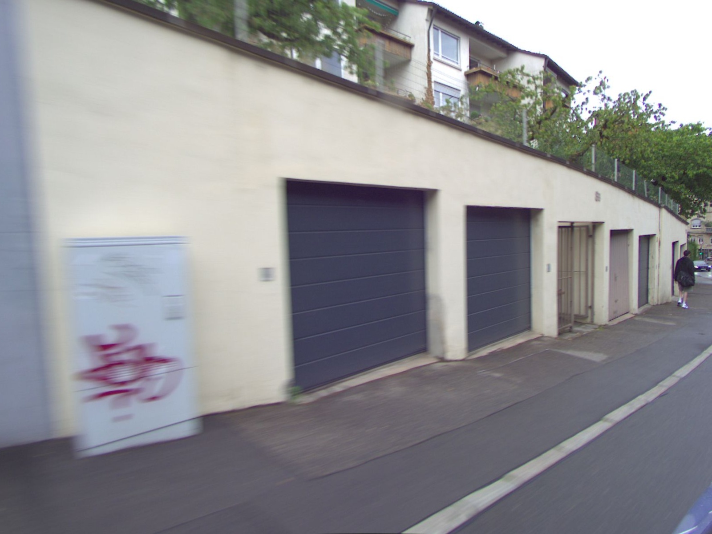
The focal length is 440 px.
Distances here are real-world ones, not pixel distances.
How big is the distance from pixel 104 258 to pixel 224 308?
1.18m

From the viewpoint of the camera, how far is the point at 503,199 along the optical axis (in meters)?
7.06

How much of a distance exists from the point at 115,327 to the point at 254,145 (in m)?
2.00

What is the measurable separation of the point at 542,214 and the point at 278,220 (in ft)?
18.5

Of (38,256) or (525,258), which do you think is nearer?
(38,256)

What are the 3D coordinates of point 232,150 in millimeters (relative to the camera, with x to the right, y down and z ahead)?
(-1128, -1031, 4104)

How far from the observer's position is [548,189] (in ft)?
26.4

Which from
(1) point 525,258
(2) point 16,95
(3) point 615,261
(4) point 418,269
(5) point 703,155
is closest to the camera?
(2) point 16,95

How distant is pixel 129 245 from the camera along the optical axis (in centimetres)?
326

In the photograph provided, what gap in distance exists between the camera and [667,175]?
25.6m

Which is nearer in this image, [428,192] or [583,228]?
[428,192]

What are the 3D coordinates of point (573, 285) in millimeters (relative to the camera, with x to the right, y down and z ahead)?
(4723, 390, 9398)

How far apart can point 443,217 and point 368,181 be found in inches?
57.0

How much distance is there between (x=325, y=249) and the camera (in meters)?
5.05

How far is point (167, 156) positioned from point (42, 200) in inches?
37.2

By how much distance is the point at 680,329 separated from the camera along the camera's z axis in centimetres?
941

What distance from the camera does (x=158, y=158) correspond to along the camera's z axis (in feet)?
12.2

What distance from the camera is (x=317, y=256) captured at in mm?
4975

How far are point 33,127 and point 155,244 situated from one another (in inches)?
42.9

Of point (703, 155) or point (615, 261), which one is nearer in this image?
point (615, 261)

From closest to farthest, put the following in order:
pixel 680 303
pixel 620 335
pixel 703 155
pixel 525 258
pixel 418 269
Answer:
pixel 418 269 → pixel 525 258 → pixel 620 335 → pixel 680 303 → pixel 703 155

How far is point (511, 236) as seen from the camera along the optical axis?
7.72 m

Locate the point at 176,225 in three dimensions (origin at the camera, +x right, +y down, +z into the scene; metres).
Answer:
(-1.52, -0.34, 3.81)
